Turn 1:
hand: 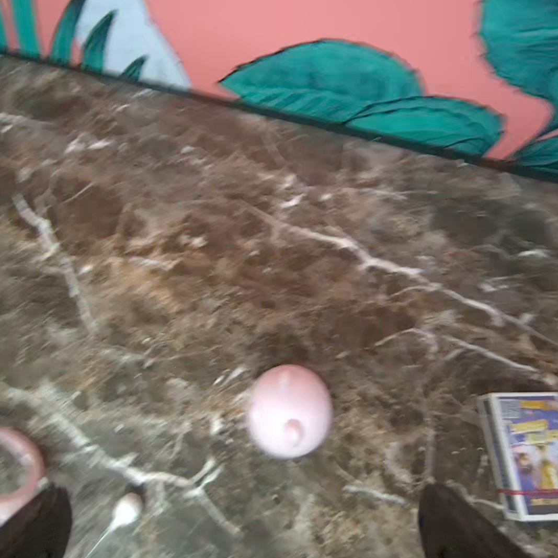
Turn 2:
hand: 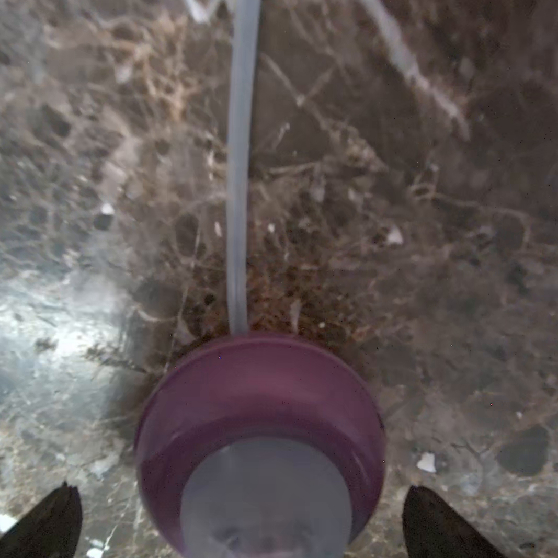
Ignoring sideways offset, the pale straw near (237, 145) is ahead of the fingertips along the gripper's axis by 3 cm.
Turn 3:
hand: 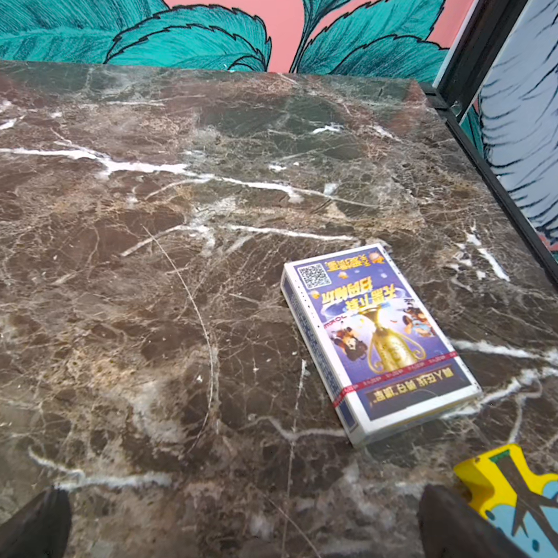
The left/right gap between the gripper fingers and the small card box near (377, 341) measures 6 cm right.
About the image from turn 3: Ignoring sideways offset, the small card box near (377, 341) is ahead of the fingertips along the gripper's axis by 8 cm.
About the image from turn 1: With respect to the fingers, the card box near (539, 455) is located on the right.
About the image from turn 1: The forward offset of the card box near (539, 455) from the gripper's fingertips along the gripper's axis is 14 cm.
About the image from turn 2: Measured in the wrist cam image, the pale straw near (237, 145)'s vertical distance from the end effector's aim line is 8 cm up.
